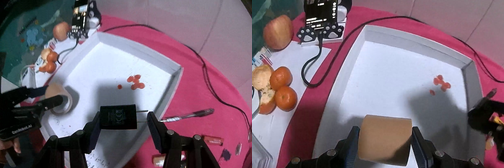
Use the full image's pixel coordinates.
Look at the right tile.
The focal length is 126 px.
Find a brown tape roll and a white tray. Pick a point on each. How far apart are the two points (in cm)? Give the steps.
Brown tape roll: at (385, 140), depth ≈ 10.6 cm
White tray: at (419, 46), depth ≈ 23.7 cm
Gap across the image ≈ 16.4 cm
Depth gap = 23.7 − 10.6 = 13.1 cm
Distance = √(gap across the image² + depth gap²) = √(16.4² + 13.1²) = 21.0 cm
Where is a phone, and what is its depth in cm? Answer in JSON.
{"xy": [323, 1], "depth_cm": 17.5}
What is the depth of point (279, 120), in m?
0.160
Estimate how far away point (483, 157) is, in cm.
14.4
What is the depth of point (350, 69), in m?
0.205
